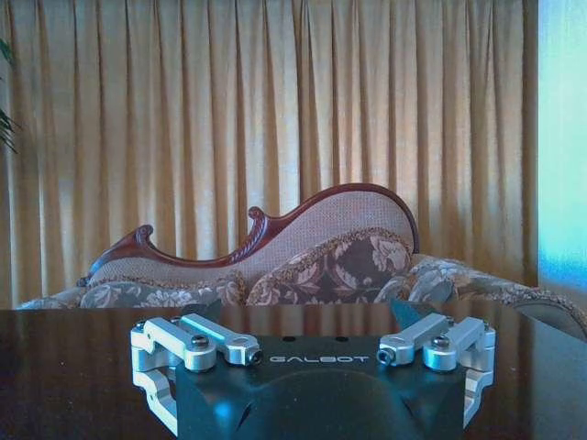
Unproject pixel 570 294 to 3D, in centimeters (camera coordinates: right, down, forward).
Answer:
(135.9, 35.3, 172.7)

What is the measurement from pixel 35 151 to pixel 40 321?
2228 mm

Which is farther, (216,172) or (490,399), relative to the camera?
(216,172)

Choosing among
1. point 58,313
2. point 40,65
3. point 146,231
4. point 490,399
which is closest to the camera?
point 490,399

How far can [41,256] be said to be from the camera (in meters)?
2.303

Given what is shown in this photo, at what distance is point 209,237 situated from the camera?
232.2 cm

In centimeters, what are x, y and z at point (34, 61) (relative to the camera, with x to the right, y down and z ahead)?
(-163.4, -102.6, 227.1)

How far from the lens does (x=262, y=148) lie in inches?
90.88

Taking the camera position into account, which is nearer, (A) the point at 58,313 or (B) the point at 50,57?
(A) the point at 58,313

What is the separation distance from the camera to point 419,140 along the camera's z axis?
235.6 cm

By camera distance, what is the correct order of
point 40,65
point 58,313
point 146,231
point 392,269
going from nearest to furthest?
point 58,313 < point 392,269 < point 146,231 < point 40,65

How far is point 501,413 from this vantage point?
302mm

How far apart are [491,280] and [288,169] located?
4.740 feet

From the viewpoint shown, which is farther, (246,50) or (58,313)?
(246,50)

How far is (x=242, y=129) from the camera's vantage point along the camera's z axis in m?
2.312

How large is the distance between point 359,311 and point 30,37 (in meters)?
2.774

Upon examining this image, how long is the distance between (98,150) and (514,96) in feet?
8.957

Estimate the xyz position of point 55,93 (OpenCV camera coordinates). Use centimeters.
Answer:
(-150.8, -82.5, 228.3)

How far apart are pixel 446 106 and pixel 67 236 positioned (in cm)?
262.9

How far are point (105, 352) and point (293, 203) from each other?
1878 millimetres

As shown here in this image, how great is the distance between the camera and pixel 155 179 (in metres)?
2.309

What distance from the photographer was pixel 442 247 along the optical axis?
237.3cm

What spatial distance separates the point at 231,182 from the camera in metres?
2.320
